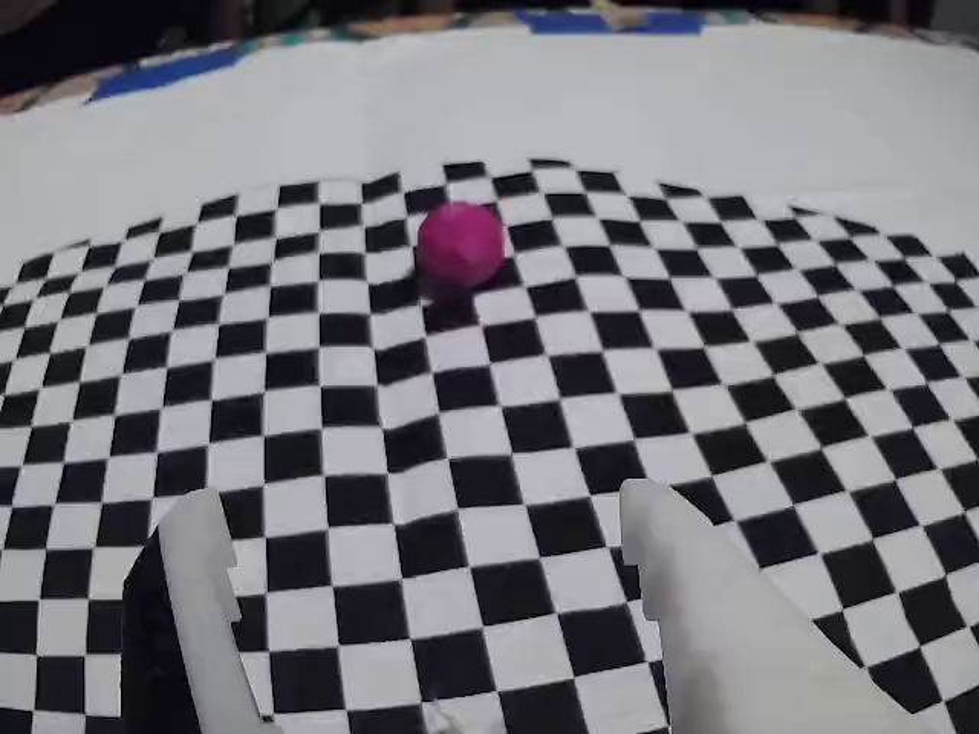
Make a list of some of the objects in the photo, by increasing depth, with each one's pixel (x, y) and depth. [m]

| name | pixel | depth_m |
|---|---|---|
| checkered cloth | [418, 405] | 0.275 |
| magenta ball | [461, 245] | 0.298 |
| blue tape | [170, 72] | 0.493 |

